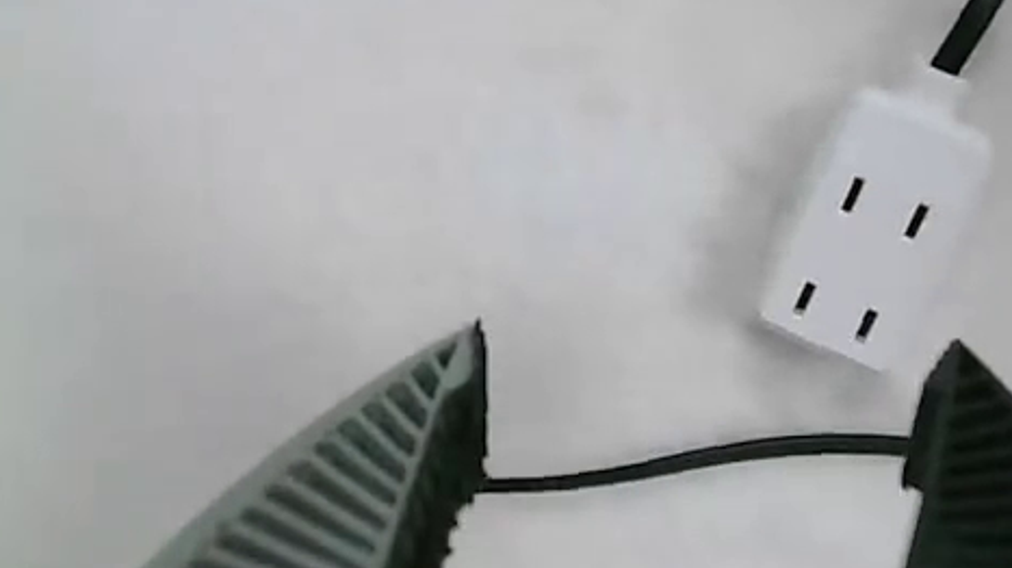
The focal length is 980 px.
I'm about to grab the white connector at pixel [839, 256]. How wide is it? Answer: 2.6 cm
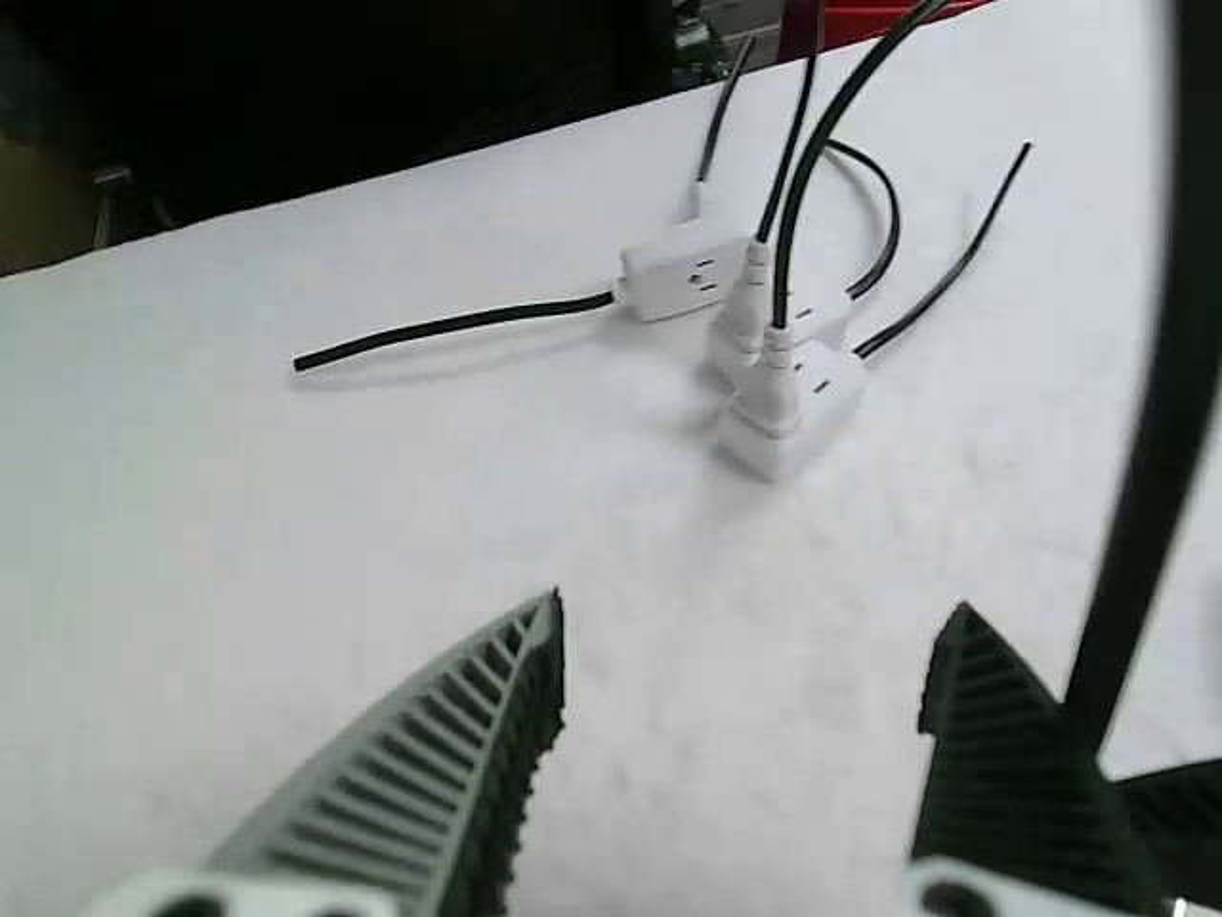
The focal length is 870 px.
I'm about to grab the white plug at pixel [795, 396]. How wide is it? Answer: 3.3 cm
